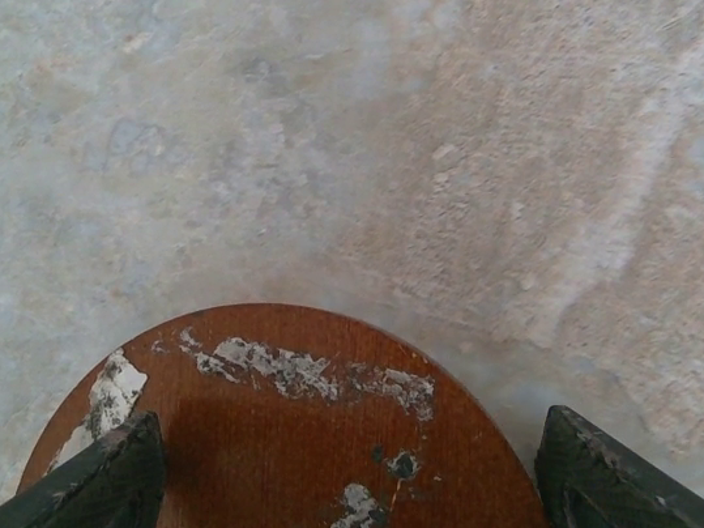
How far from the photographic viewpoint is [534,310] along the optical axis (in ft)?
0.332

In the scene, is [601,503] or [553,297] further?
[553,297]

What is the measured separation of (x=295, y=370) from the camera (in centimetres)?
9.4

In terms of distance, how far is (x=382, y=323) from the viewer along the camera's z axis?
106mm

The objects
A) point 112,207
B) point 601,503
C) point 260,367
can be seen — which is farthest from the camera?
point 112,207

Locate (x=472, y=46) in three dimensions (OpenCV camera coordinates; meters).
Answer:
(0.026, -0.046, 0.109)

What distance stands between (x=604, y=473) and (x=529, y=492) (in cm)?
1.8

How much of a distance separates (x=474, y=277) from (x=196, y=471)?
0.065m

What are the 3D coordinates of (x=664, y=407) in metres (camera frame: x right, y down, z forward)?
(0.058, 0.027, 0.095)

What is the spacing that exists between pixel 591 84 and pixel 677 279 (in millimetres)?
42

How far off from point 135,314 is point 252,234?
0.108 ft

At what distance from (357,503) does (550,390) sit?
0.043m

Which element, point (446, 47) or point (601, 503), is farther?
point (446, 47)

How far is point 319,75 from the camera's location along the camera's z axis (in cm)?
11.4

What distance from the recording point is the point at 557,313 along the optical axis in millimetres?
100

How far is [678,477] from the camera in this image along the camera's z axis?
94 mm

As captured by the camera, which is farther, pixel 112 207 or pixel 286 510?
pixel 112 207

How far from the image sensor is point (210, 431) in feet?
0.308

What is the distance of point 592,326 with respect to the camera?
0.325 ft

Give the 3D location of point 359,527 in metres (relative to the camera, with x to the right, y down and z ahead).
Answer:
(0.001, 0.045, 0.088)

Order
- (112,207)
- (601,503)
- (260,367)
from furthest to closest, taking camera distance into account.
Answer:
(112,207) > (260,367) > (601,503)

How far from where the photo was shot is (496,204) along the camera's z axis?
0.105 metres

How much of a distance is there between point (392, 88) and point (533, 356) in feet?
0.206
